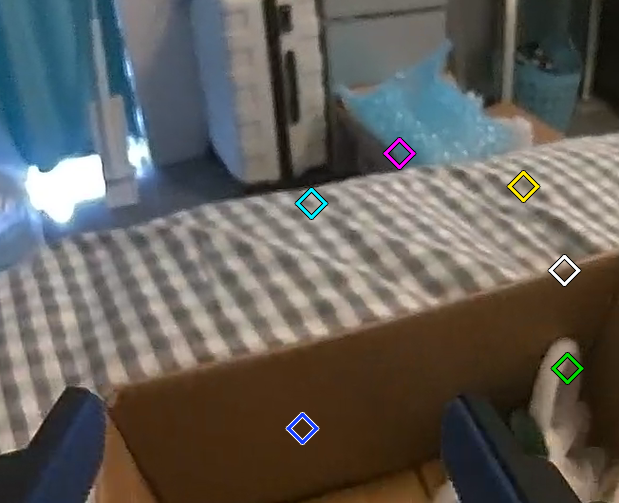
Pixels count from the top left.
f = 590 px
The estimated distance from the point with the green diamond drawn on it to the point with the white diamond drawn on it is 5.1 centimeters.
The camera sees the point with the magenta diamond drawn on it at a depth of 130.9 centimeters.
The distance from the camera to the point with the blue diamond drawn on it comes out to 20.9 centimeters.
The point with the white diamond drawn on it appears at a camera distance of 20.6 centimeters.
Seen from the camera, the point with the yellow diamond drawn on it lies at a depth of 45.5 centimeters.
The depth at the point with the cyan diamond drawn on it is 43.2 centimeters.
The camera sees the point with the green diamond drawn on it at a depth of 23.0 centimeters.
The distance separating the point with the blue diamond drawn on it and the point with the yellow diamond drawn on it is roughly 32.6 centimeters.
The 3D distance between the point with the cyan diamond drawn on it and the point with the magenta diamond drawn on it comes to 91.9 centimeters.
